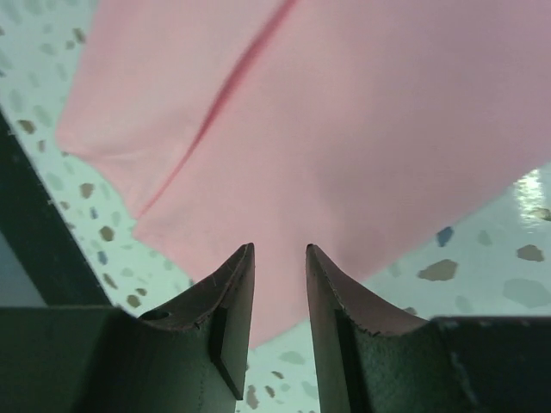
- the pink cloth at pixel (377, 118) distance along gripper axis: 0.06 meters.
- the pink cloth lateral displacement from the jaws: 0.05 meters right.
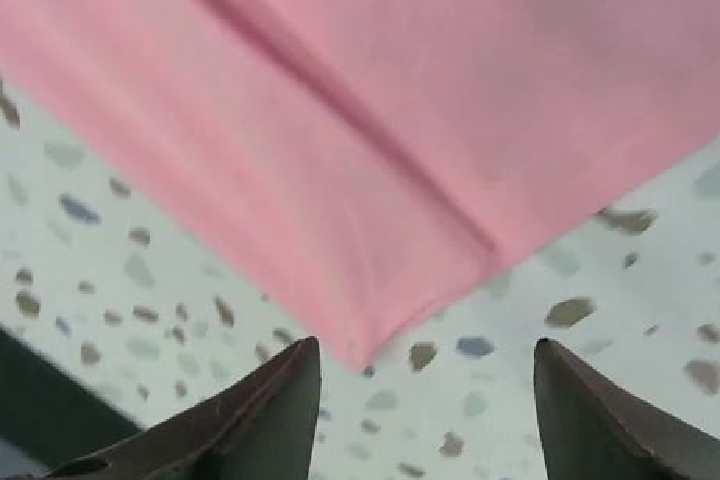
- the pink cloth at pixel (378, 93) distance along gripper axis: 0.10 meters.
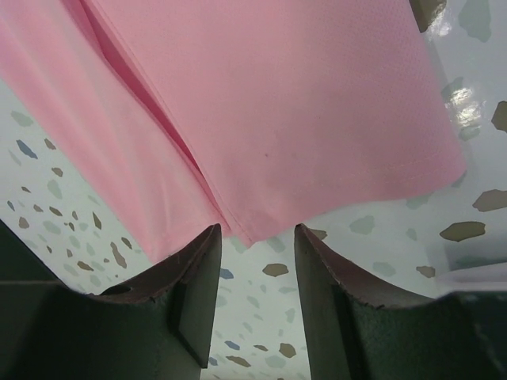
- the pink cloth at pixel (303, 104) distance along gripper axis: 0.05 meters.
